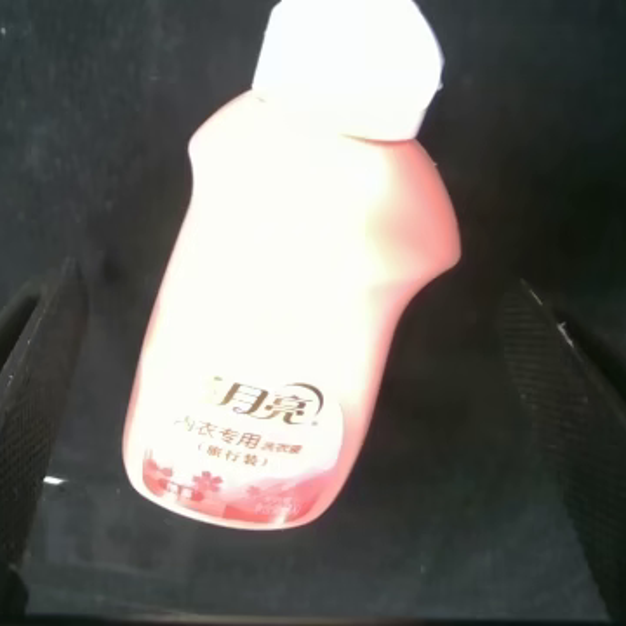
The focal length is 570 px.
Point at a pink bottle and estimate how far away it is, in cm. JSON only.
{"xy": [317, 240], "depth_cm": 8.9}
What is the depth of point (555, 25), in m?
0.094
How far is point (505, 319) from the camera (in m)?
0.123
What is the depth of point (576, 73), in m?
0.098
